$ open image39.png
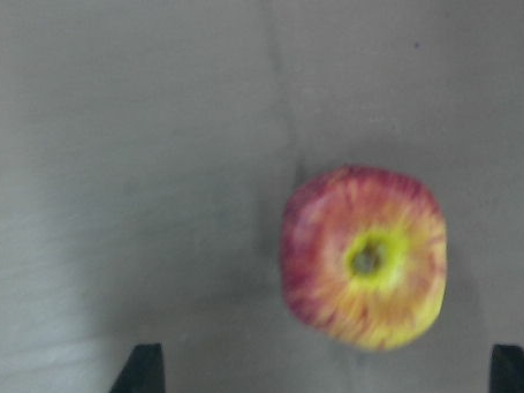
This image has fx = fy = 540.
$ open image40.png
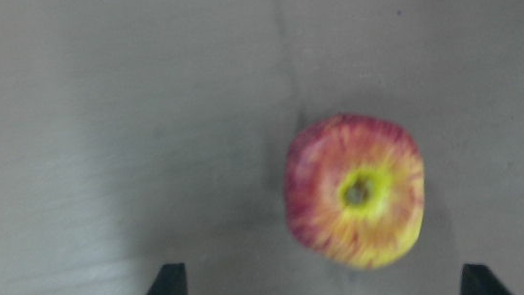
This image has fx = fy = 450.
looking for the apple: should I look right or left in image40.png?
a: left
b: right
b
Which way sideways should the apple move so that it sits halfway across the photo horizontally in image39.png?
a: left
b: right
a
